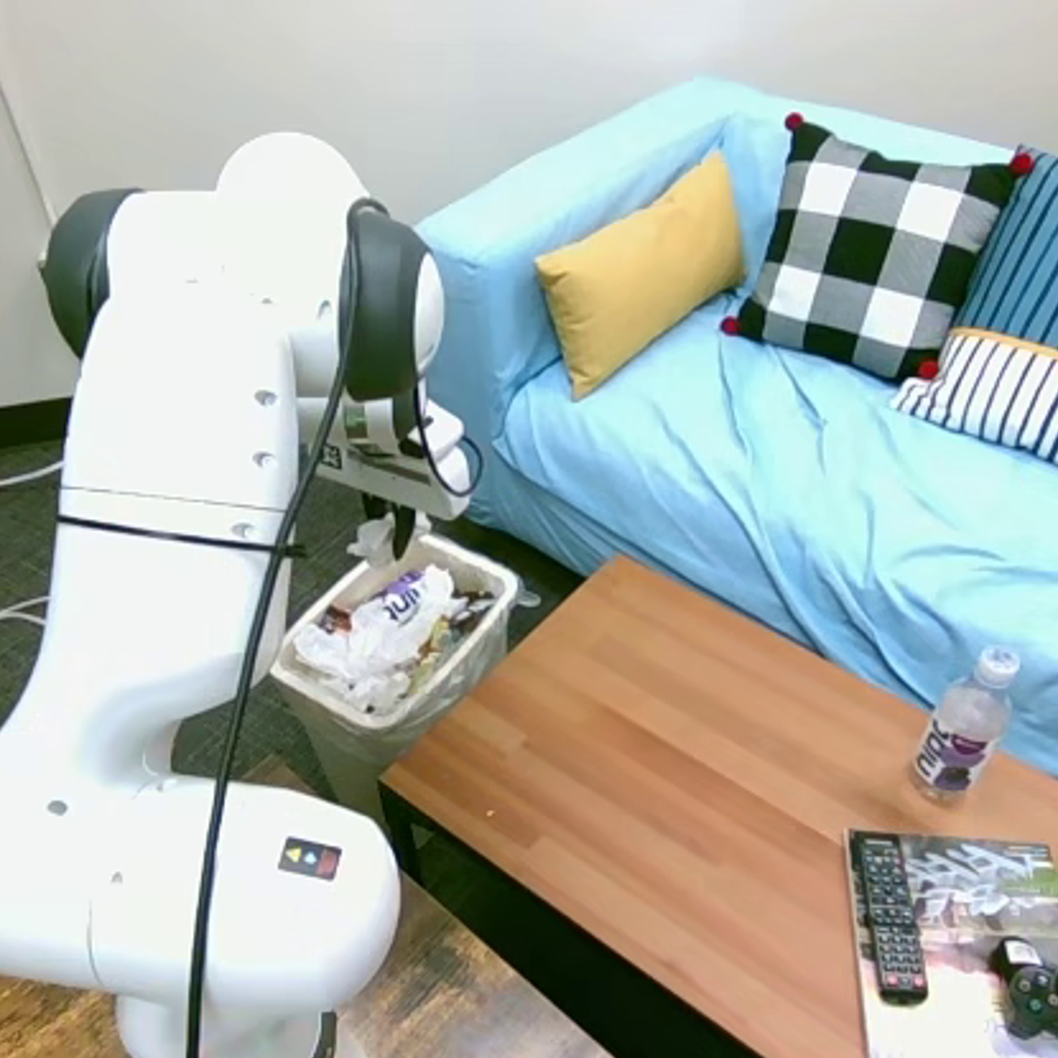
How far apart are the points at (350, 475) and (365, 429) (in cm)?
21.0
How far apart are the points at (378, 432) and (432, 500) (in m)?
0.17
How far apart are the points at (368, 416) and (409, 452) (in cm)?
12.5
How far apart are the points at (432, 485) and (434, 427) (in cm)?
6.5
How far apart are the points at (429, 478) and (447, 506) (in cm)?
3.6
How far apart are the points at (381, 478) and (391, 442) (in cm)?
16.3
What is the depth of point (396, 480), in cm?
110.8
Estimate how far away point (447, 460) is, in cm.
106.7
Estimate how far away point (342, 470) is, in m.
1.14
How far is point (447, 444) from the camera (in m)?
1.05
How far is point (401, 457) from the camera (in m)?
1.06
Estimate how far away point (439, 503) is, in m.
1.09
